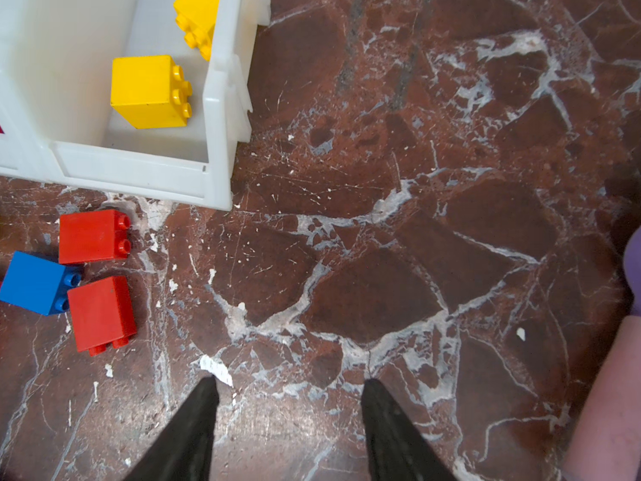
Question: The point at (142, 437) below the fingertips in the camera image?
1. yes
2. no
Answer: 1

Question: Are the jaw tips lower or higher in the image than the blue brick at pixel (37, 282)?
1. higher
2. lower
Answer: 2

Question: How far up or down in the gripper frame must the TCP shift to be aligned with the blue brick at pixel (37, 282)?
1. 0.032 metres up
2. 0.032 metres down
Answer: 2

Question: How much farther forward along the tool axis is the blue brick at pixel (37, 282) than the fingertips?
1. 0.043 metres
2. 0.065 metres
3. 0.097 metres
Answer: 3

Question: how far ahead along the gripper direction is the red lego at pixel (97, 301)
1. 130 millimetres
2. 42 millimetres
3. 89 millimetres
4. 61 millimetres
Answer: 3

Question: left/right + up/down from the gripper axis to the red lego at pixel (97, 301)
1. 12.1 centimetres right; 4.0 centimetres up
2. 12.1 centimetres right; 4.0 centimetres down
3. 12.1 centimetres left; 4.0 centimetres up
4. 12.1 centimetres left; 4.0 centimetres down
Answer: 4

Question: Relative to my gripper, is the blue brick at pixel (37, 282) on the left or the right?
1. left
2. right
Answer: 1

